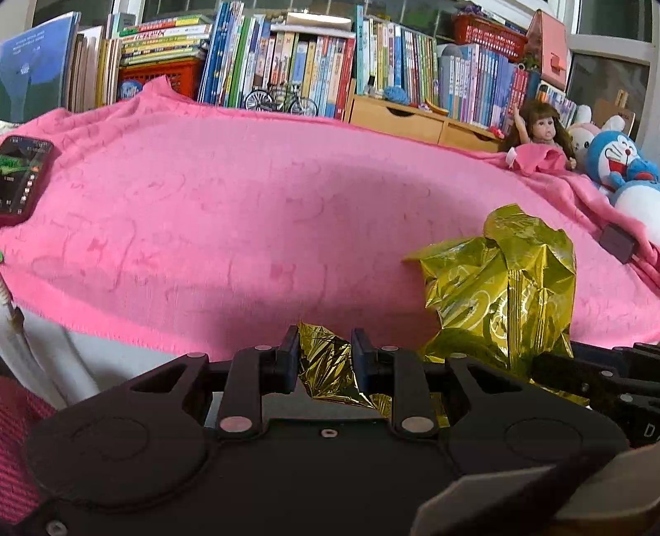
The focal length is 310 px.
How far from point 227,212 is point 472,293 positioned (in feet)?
0.63

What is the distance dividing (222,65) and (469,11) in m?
0.67

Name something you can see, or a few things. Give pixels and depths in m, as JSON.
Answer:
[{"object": "doll", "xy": [538, 131], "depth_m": 0.591}, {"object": "pink towel", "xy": [248, 214], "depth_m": 0.242}, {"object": "large crumpled gold snack bag", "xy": [505, 289], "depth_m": 0.143}, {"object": "wooden drawer box", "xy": [414, 121], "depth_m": 0.697}, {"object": "small crumpled gold foil scrap", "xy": [331, 370], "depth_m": 0.141}, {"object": "toy bicycle", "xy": [281, 100], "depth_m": 0.673}]

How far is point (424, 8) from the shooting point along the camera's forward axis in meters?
0.72

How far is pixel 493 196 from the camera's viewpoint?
0.44 metres

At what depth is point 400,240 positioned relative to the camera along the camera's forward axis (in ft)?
0.83

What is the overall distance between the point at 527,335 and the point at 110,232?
0.917 feet

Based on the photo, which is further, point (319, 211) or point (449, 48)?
point (449, 48)

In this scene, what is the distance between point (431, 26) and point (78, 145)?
1057 mm

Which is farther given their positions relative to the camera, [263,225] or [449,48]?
[449,48]

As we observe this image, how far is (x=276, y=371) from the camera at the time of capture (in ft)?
0.32

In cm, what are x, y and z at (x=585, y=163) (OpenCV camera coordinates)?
(62.5, -24.9, 52.9)

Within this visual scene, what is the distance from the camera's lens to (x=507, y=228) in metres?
0.17

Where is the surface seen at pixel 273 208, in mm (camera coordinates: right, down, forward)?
(-48, -51, 259)

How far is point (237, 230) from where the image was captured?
0.22 meters

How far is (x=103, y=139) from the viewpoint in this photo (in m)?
0.34

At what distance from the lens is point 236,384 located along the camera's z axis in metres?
0.08

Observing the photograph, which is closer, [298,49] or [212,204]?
[212,204]
